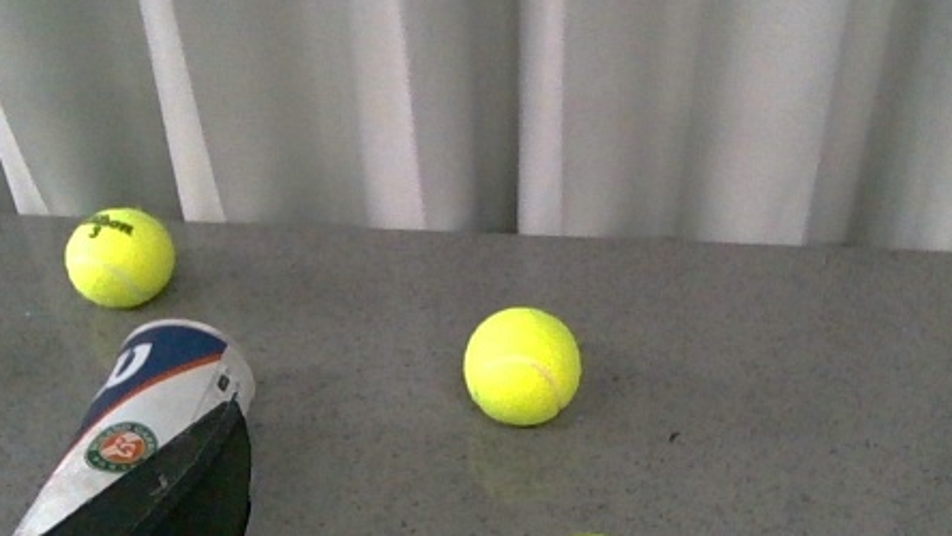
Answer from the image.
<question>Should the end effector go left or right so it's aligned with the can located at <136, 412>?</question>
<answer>left</answer>
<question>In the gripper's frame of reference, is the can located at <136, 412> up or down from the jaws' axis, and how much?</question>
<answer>20.5 cm down</answer>
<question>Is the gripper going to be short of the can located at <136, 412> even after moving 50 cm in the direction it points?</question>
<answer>no</answer>
